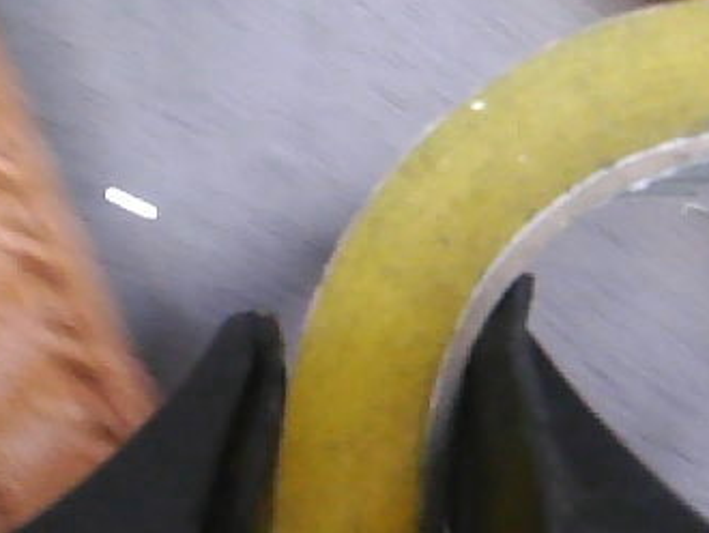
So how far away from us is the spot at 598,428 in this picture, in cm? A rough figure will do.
It's 10 cm away.
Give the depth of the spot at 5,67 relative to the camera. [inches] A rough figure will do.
Approximately 12 in.
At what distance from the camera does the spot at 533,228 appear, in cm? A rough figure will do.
Around 11 cm.
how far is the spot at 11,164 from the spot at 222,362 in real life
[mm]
137 mm or so.
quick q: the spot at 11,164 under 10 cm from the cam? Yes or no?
No
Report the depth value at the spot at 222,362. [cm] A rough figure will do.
Around 11 cm.
